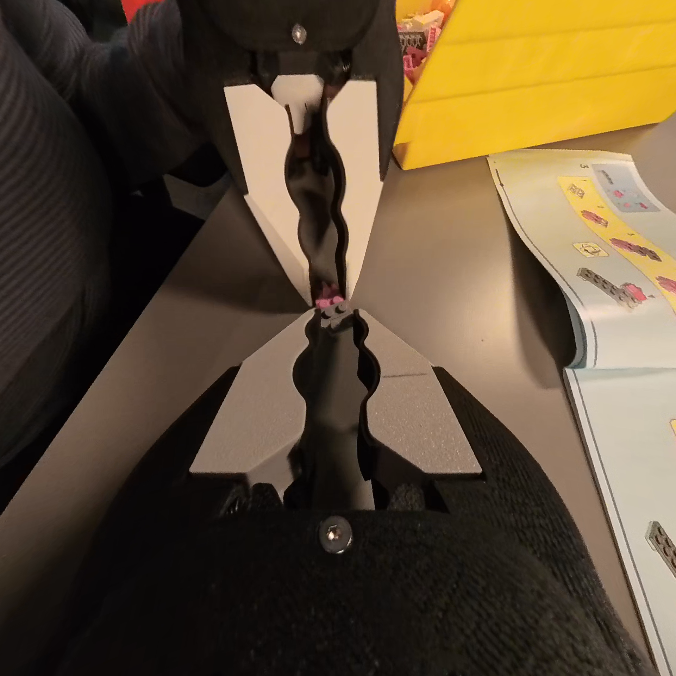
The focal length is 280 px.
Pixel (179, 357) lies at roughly 15 centimeters from the camera.
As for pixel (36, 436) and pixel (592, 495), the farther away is pixel (36, 436).
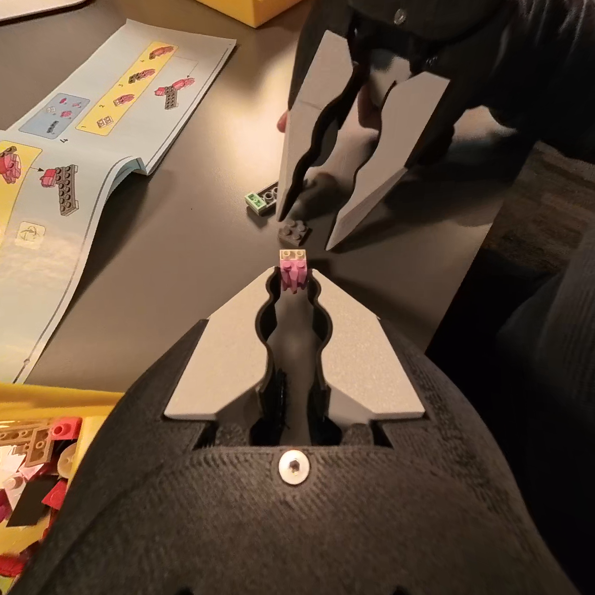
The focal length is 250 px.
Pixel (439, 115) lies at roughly 13 centimeters from the camera.
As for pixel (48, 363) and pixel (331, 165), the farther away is pixel (331, 165).
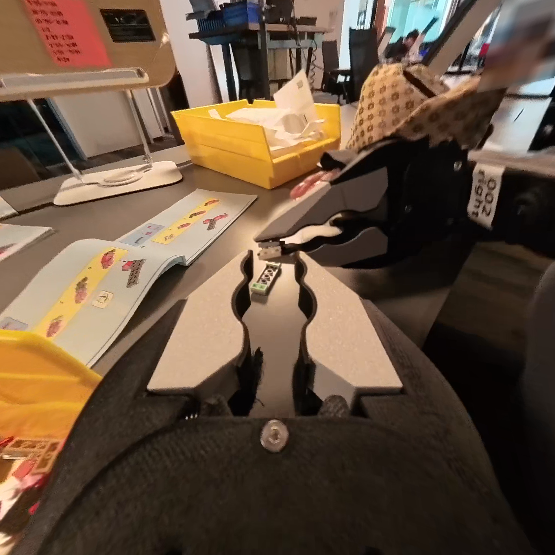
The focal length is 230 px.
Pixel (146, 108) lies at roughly 352 centimeters from the camera.
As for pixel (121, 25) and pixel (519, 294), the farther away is pixel (519, 294).
